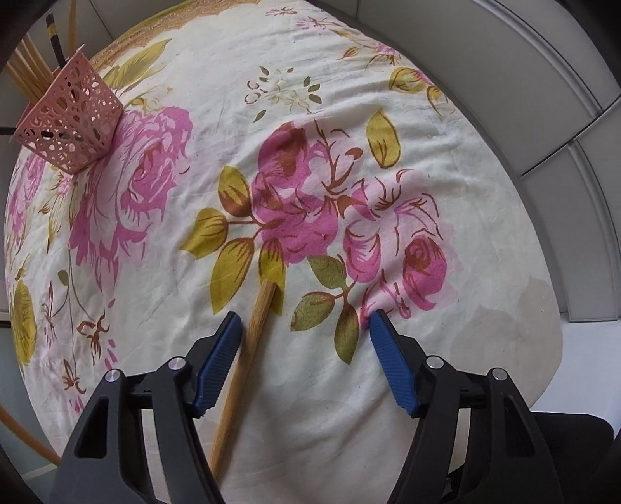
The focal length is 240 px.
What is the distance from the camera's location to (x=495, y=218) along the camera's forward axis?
0.420ft

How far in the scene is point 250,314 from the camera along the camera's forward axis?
0.402ft

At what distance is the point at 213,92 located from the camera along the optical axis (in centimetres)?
15.7

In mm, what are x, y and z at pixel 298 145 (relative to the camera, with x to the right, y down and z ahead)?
(-5, -71, 141)

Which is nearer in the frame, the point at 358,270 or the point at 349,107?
the point at 358,270

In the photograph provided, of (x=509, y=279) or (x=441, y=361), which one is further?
(x=509, y=279)

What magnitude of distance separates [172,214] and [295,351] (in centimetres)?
11.2

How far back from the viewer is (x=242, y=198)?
13.5 centimetres

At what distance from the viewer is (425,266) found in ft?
0.410

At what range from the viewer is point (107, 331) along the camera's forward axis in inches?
4.75

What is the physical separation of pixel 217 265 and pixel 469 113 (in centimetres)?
68.0

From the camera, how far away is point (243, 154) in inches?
5.56

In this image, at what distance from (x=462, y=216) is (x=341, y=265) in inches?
3.45

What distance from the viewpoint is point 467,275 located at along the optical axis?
0.402 feet

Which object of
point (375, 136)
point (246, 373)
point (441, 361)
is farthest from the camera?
point (375, 136)

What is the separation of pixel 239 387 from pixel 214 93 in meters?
0.216

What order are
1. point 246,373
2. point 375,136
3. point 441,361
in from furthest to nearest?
point 375,136, point 246,373, point 441,361

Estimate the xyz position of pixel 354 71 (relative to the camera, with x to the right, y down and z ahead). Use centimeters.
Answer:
(4.1, -15.8, 15.6)

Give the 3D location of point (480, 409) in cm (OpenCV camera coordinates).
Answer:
(6.0, 5.3, 5.3)

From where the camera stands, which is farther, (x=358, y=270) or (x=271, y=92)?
(x=271, y=92)

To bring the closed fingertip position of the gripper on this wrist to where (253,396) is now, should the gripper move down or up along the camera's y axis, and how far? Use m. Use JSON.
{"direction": "down", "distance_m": 0.040}

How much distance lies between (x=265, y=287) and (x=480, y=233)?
0.140 meters

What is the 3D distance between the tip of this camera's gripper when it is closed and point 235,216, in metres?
0.073

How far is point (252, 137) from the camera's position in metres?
0.144

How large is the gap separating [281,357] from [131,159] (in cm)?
19.0

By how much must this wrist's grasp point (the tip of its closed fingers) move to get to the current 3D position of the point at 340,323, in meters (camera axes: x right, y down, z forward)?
(0.017, -0.002, -0.008)

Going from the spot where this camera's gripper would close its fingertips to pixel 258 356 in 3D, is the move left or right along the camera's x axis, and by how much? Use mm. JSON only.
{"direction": "left", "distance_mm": 26}
